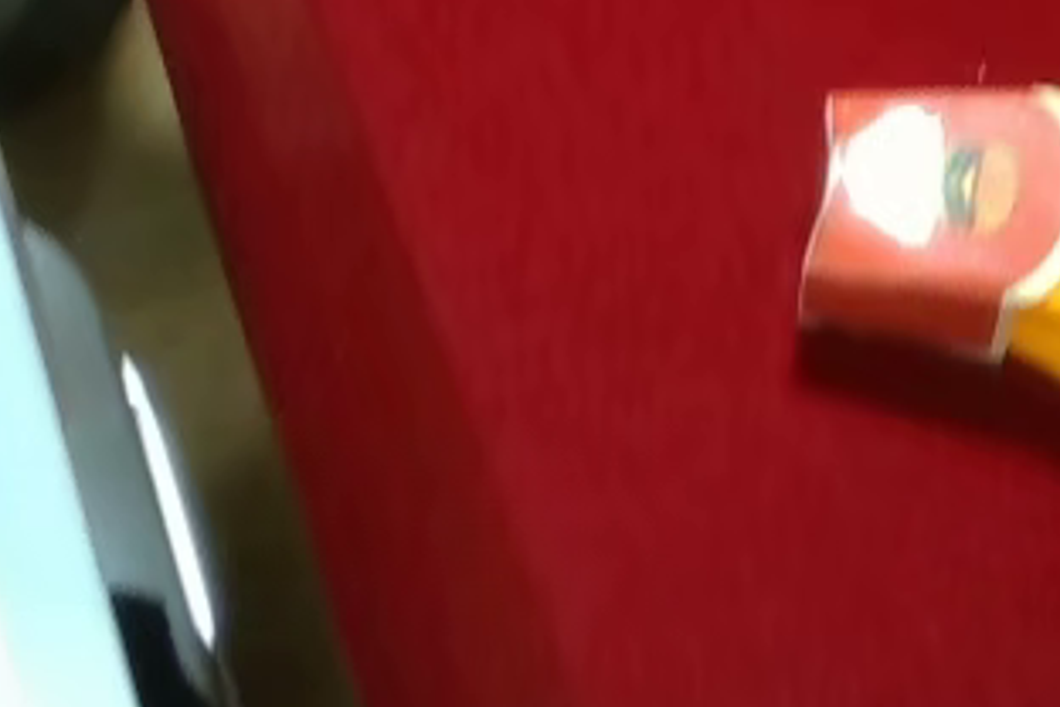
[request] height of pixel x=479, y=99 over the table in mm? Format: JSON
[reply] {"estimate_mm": 0}
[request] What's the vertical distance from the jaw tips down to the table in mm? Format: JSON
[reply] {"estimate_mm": 244}
